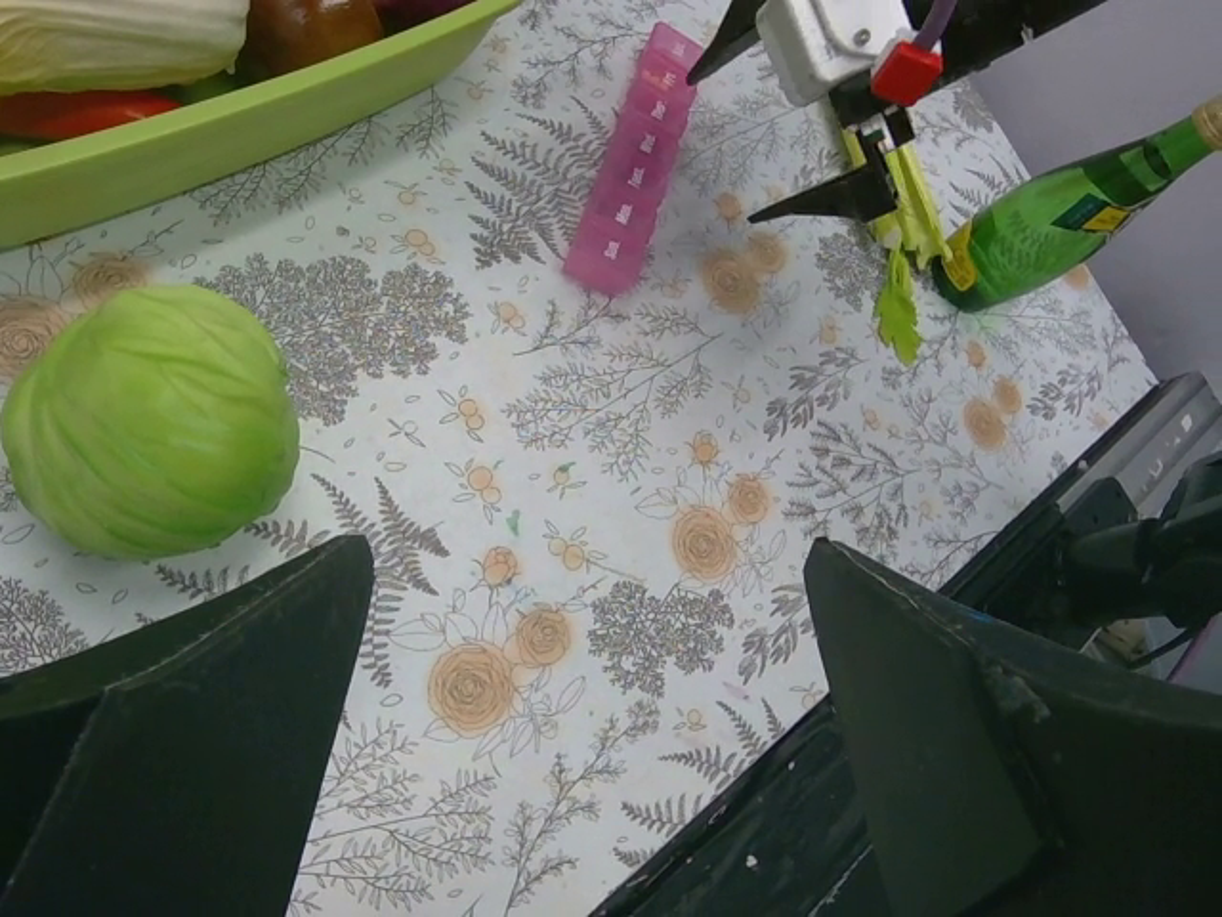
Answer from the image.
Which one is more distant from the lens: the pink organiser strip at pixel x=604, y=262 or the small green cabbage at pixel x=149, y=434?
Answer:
pink organiser strip
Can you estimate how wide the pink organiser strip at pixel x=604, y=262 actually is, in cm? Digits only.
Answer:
3.9
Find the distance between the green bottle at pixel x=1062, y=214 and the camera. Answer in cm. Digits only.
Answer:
47.0
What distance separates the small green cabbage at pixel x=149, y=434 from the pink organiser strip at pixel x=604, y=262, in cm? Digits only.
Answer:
24.8
